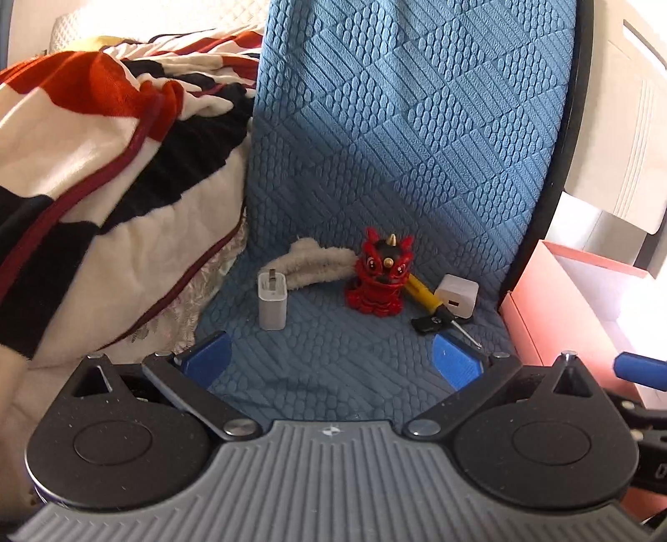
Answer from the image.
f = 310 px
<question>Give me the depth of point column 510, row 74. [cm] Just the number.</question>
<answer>25.9</answer>
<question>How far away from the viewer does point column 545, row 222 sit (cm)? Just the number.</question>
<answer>32.6</answer>
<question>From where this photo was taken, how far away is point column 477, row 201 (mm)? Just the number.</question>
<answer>342</answer>
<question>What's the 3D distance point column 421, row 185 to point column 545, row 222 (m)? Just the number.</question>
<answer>0.171</answer>
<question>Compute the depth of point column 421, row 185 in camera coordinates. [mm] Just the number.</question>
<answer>344</answer>
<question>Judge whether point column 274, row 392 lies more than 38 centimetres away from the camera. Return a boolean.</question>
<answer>false</answer>
